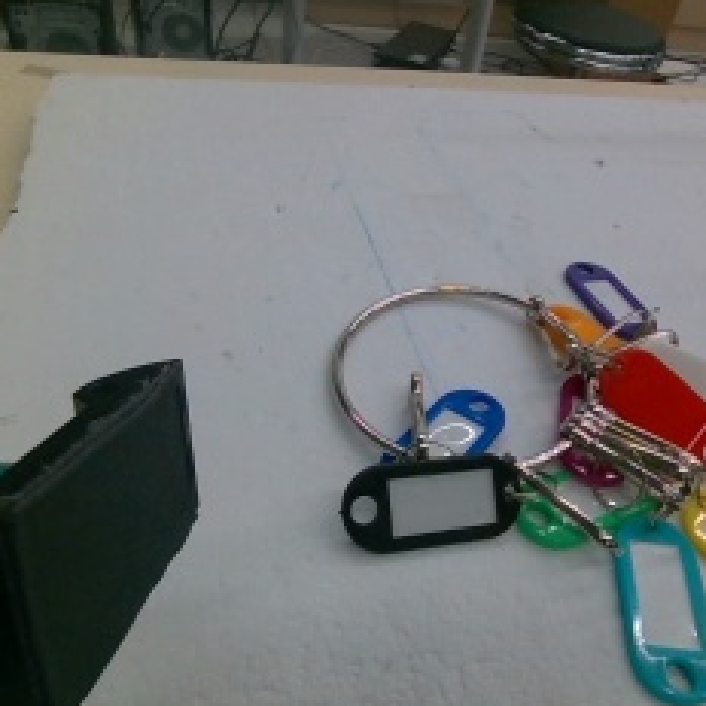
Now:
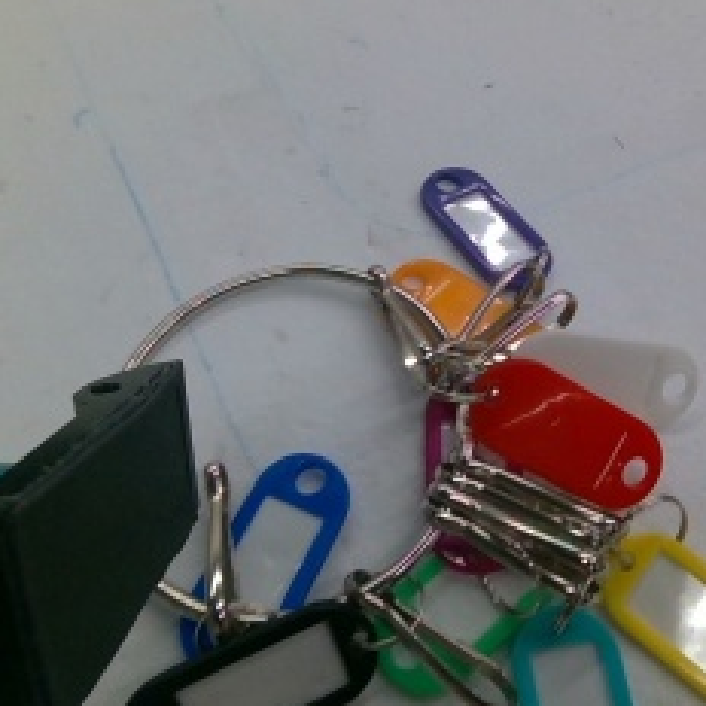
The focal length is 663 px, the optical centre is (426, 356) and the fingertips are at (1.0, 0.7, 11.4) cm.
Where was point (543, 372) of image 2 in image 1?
[655, 361]
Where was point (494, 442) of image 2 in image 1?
[615, 403]
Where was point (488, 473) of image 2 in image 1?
[610, 418]
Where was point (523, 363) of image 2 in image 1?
[641, 352]
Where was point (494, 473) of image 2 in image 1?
[614, 420]
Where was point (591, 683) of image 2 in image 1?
[674, 571]
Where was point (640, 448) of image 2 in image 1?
out of view
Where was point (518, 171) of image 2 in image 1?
[635, 277]
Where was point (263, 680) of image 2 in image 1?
[442, 496]
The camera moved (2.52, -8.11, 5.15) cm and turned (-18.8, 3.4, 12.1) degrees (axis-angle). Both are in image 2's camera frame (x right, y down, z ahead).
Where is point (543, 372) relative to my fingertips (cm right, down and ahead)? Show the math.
In image 1: (655, 361)
Lens distortion: small
Without the rotation = (655, 361) rotated by (18.8, -3.4, -12.1) degrees = (597, 92)
Shift in y = 92 - 372 = -280 px
Pixels from centre = 92 - 356 = -264 px
Depth = (focal length × move down - pixels from centre × move ahead) / shift = (663 × (-8.11) - (-264) × 5.15) / (-280) = (-5376.93 - (-1359.6)) / (-280) = -4017.33 / (-280) = 14.3 cm
Right of the camera = (x - centre x) × depth / focal length = (543 - 426) × 14.3 / 663 = 2.5 cm
Down from the camera = (y - centre y) × depth / focal length = (372 - 356) × 14.3 / 663 = 0.3 cm
Offset = (right, down, depth) - fingertips = (2.5, 0.3, 14.3) - (1.0, 0.7, 11.4) = (1.5, -0.4, 2.9) cm
Would the fingertips close on that exact spot? no
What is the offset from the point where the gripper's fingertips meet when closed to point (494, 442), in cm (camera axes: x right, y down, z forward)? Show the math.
In image 1: (615, 403)
Lens distortion: small
Without the rotation = (615, 403) rotated by (18.8, -3.4, -12.1) degrees = (562, 146)
Shift in y = 146 - 442 = -296 px
Pixels from centre = 146 - 356 = -210 px
Depth = (focal length × move down - pixels from centre × move ahead) / shift = (663 × (-8.11) - (-210) × 5.15) / (-296) = (-5376.93 - (-1081.5)) / (-296) = -4295.43 / (-296) = 14.5 cm
Right of the camera = (x - centre x) × depth / focal length = (494 - 426) × 14.5 / 663 = 1.5 cm
Down from the camera = (y - centre y) × depth / focal length = (442 - 356) × 14.5 / 663 = 1.9 cm
Offset = (right, down, depth) - fingertips = (1.5, 1.9, 14.5) - (1.0, 0.7, 11.4) = (0.5, 1.2, 3.1) cm
Would the fingertips close on that exact spot? no
